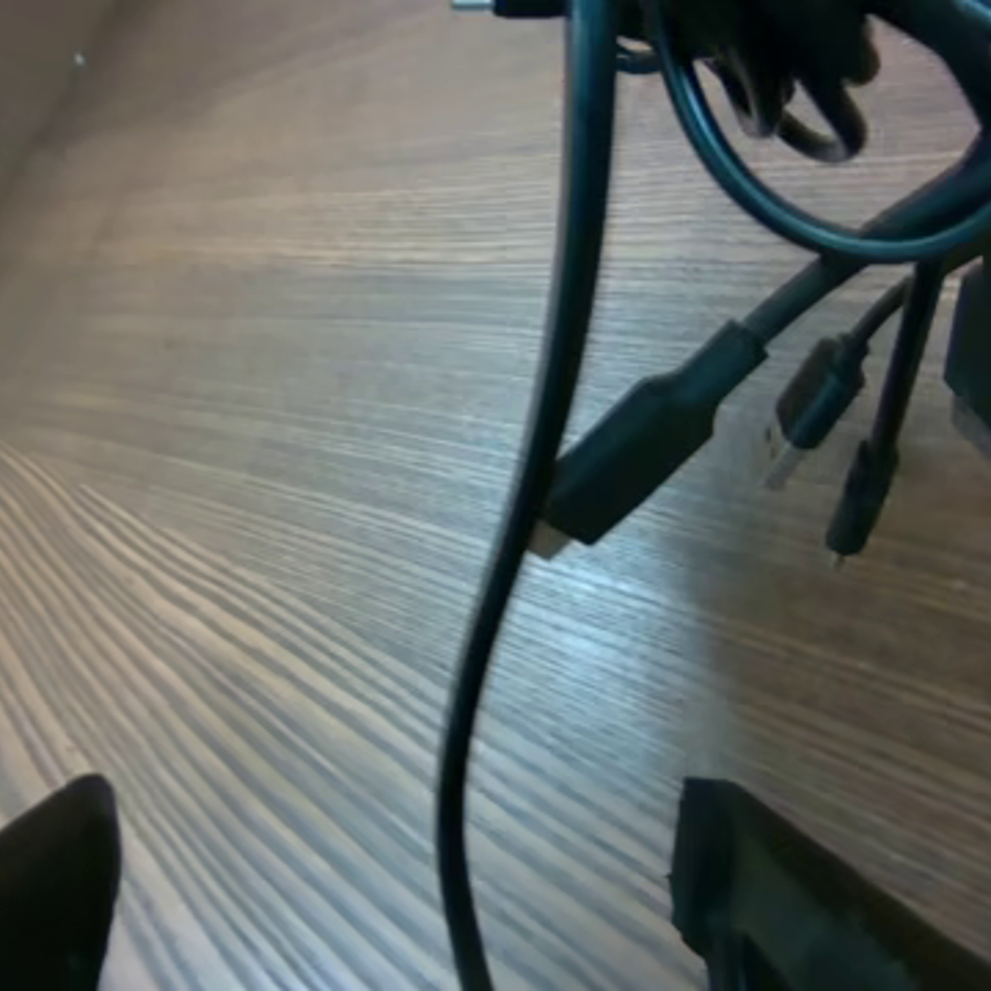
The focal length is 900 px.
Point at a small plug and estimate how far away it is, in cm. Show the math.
Pixel: (874, 458)
Opposite edges: (841, 560), (881, 446)
Size in the image = sqrt((881 - 841)^2 + (560 - 446)^2) = 121 px
Physical size: about 2.4 cm
Distance = focal length * physical size / size in the image = 900 * 2.4 / 121 = 17.9 cm
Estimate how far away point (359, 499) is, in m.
0.283
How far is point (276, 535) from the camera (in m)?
0.303
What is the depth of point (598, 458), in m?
0.119
